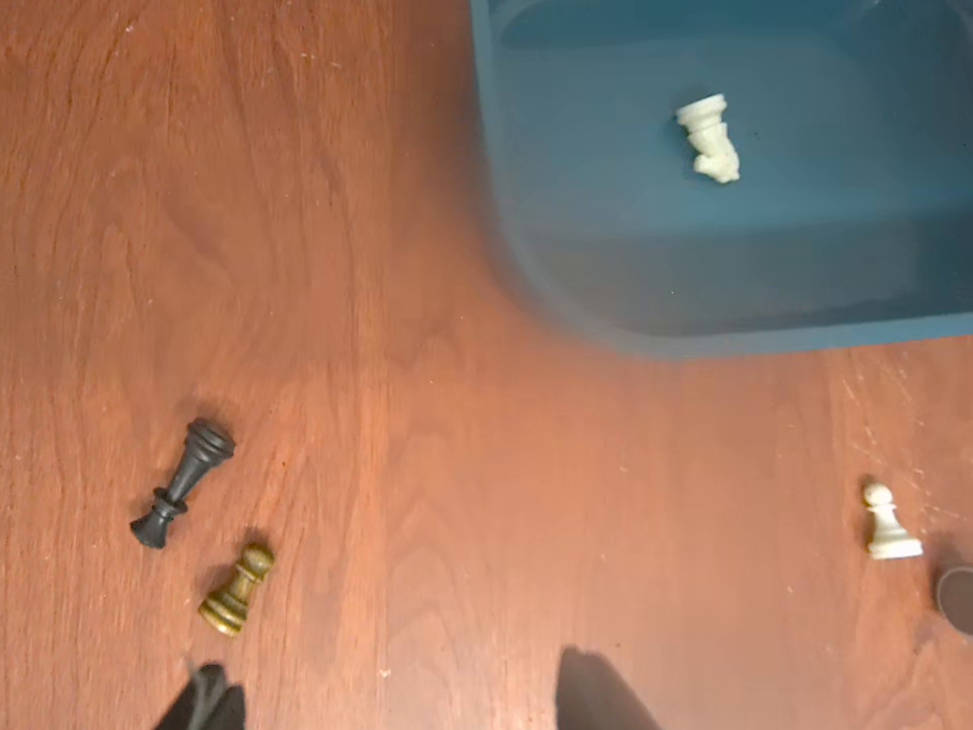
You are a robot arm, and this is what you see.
For the white pawn @ (x=891, y=541), what's the left/right correction for the gripper? Give it in cm. No need to be exact. Number only. Use signs: + is left.
-18
How much lateral travel brings the tool tip in line with the gold pawn @ (x=222, y=609)? Give it in cm. No need to be exact. Number only. Use signs: + is left.
6
From where this photo was taken, how far away is the white pawn @ (x=891, y=541)? Give it in cm. No need to be exact. Number only.
25
